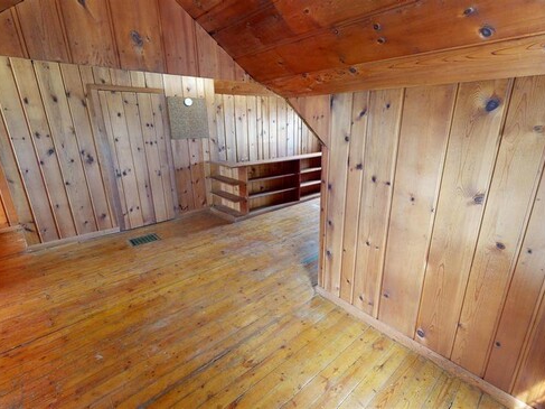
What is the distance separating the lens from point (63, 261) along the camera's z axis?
285 cm

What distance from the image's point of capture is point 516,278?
114 cm

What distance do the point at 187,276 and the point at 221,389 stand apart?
122 cm

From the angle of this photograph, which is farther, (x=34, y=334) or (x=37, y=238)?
(x=37, y=238)

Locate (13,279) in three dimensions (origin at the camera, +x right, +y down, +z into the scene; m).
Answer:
(-2.30, 0.67, 2.56)

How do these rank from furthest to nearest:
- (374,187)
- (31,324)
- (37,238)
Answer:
(37,238) > (31,324) > (374,187)

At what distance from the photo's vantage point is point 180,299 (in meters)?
2.19

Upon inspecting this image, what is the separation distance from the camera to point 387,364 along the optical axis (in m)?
1.54

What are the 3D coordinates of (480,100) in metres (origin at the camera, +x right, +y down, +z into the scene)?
(0.91, -0.45, 1.12)

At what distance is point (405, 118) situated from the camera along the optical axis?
1.38 m

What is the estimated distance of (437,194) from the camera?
4.39 ft

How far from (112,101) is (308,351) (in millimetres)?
3310

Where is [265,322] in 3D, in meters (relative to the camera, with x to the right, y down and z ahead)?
(-0.04, 0.83, 1.91)

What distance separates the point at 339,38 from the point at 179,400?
6.10 ft

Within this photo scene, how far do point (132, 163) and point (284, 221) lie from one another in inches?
82.2

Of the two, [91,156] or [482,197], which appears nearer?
[482,197]

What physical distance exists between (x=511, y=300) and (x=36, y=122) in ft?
13.4

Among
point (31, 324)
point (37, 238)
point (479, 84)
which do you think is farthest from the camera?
point (37, 238)

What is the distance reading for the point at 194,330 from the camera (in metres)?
1.86

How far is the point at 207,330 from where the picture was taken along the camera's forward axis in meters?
1.86

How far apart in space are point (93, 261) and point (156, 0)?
2430 millimetres

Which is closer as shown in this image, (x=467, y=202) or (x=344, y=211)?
(x=467, y=202)

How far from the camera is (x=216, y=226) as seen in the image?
3.64m
